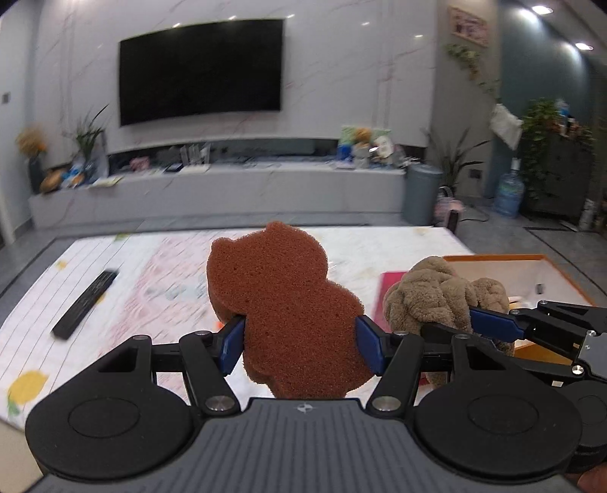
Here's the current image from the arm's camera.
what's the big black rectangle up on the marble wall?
a tv
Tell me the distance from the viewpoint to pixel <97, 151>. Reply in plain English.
From where the picture was taken, pixel <97, 151> is about 1.64 m away.
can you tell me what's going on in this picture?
a black gripper with blue pads is around a reddish-brown fuzzy item over a table in a living room, with another gripper and a beige fluffy item by an open box on the right.
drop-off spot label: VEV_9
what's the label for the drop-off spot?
VEV_9
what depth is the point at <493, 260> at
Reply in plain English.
The z-distance from the camera to the point at <493, 260> is 0.42 m.
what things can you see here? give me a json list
["wall-mounted tv", "remote control", "reddish-brown fuzzy item", "beige fluffy item", "open box", "table", "potted plants", "water bottle", "trash bin", "robot gripper"]
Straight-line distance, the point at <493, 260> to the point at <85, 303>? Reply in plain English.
The vector from the point at <493, 260> to the point at <85, 303> has a length of 0.75 m.
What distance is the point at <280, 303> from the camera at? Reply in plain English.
The point at <280, 303> is at a depth of 0.13 m.
